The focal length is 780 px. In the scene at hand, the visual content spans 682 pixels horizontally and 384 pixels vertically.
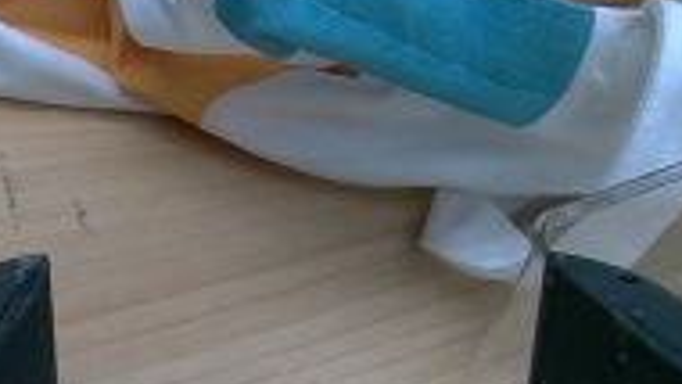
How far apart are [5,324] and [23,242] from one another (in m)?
0.168

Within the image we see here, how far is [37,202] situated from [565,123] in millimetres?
161

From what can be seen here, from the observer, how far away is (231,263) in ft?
0.799

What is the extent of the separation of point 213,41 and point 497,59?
0.079m

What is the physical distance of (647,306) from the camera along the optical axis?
9.2 centimetres

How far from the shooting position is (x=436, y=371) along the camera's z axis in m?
0.228

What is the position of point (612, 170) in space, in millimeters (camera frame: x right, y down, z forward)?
(59, -4, 187)

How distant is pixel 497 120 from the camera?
0.686ft

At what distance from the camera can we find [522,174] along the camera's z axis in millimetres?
233

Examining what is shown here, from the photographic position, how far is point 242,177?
274mm

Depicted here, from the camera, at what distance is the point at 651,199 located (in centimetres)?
18.9

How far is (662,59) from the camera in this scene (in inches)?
7.28

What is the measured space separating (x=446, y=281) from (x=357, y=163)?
0.156 ft

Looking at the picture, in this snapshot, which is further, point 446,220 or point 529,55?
point 446,220

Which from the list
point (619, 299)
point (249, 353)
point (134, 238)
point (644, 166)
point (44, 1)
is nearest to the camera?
point (619, 299)

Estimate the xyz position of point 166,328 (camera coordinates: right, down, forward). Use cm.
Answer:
(-5.1, 4.0, 22.0)

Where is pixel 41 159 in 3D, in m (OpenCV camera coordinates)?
(-0.105, -0.012, 0.263)

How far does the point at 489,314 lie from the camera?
249 mm

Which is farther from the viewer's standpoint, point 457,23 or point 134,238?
point 134,238

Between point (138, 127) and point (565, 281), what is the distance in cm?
21.4

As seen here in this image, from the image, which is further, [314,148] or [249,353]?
[314,148]

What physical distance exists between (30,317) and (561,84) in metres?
0.151

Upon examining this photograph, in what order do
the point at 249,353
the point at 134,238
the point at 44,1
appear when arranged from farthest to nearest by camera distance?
the point at 44,1 > the point at 134,238 > the point at 249,353
